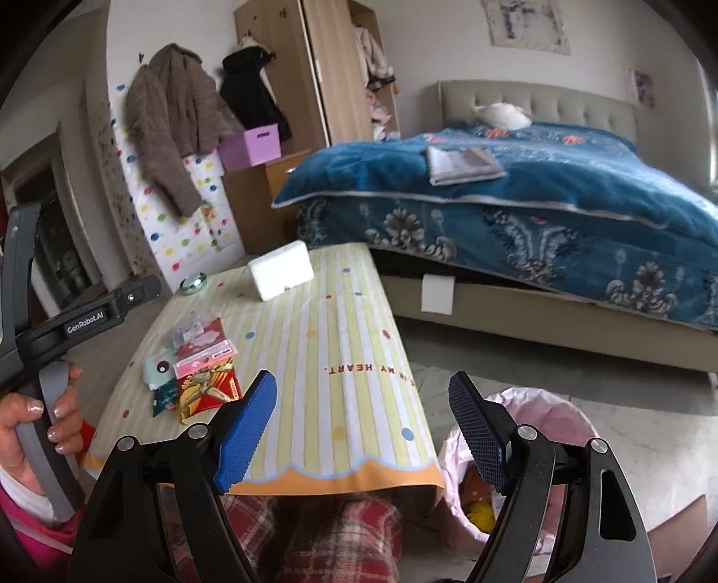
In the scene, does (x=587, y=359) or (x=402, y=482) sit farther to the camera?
(x=587, y=359)

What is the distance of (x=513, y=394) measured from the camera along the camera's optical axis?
0.38 meters

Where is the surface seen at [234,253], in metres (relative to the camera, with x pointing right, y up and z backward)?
(-0.849, 0.339, -1.671)

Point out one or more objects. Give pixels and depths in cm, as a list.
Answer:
- bin [579,417]: 30.8 cm
- table [314,323]: 37.0 cm

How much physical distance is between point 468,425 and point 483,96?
8.077 feet

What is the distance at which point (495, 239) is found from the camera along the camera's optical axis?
0.50 m

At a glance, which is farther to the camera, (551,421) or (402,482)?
(551,421)

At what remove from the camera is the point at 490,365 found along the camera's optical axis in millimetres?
748

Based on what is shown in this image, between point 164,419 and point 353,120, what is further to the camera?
point 353,120

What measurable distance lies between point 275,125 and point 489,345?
5.240ft

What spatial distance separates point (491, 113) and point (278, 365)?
202.9 centimetres

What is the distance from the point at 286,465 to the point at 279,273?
301 millimetres

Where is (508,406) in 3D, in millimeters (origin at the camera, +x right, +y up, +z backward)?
(235, -163, -382)

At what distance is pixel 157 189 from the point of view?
3.618 feet

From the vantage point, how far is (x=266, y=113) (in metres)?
1.32

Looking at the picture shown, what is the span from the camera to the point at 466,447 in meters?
0.38

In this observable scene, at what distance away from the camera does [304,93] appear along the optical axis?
49.22 inches

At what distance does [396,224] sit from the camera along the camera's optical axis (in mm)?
600
